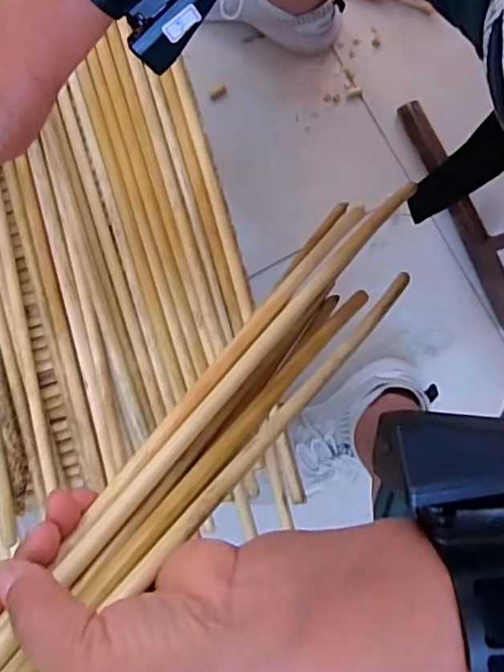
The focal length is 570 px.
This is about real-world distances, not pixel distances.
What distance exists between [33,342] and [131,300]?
82 mm

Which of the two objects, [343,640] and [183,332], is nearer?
[343,640]

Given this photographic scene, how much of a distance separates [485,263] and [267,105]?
34.0 centimetres

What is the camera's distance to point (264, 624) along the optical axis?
228 mm

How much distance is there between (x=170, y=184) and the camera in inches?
16.45

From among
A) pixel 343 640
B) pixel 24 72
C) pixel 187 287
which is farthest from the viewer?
pixel 187 287

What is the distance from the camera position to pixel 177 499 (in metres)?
0.29

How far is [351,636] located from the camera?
22.8 centimetres

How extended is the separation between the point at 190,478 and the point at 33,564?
8.1cm

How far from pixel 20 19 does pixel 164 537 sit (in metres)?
0.28

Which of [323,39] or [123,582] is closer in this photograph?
[123,582]

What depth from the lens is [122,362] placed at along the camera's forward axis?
16.62 inches

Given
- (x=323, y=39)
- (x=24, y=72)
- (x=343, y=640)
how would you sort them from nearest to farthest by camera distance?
1. (x=343, y=640)
2. (x=24, y=72)
3. (x=323, y=39)

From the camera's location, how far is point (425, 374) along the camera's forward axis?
2.459 ft

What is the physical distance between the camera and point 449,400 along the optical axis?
2.447 ft

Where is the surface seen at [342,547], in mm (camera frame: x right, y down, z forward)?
(34, 78, 255)

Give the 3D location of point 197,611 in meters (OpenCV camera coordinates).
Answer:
(-0.021, 0.091, 0.228)

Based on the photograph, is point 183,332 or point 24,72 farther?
point 183,332

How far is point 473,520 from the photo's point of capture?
24.9cm

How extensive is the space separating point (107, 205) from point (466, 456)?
298 millimetres

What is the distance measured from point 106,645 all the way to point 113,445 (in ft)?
0.68

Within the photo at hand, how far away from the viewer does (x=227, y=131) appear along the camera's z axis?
2.337 ft

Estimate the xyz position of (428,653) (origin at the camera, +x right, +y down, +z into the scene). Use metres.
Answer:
(0.058, 0.102, 0.229)
